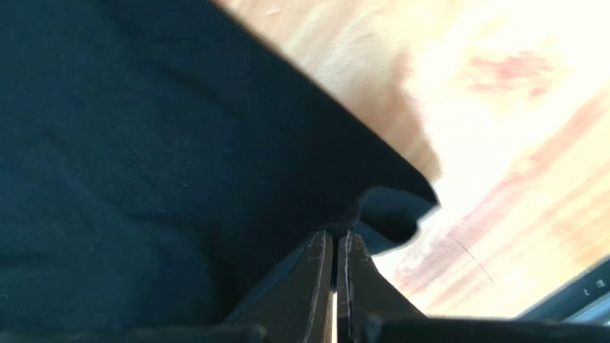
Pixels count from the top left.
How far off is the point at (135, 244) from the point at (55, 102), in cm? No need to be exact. 10 centimeters
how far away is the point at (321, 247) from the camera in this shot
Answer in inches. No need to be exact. 5 inches from the camera.
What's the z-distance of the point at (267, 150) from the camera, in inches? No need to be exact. Around 10 inches.
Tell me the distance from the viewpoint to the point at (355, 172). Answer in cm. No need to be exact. 26 centimeters or so.
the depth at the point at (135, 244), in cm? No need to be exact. Depth: 31 centimeters.
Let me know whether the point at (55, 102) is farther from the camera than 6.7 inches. yes
